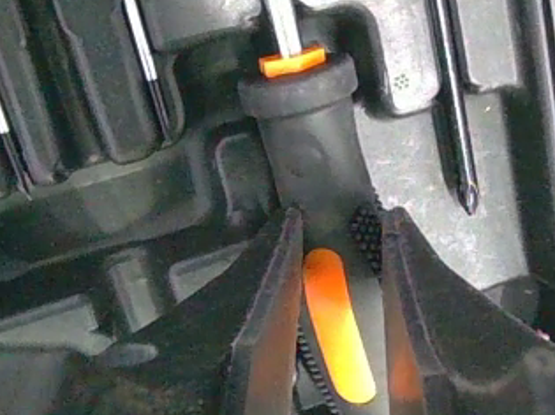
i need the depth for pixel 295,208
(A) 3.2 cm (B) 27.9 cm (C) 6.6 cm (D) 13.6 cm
D

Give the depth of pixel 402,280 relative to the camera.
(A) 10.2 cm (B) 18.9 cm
A

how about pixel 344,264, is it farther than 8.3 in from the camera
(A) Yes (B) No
B

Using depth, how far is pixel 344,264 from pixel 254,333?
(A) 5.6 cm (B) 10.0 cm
A

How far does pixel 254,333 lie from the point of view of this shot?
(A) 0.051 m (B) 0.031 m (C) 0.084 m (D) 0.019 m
C

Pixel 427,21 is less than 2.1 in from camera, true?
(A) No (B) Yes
A

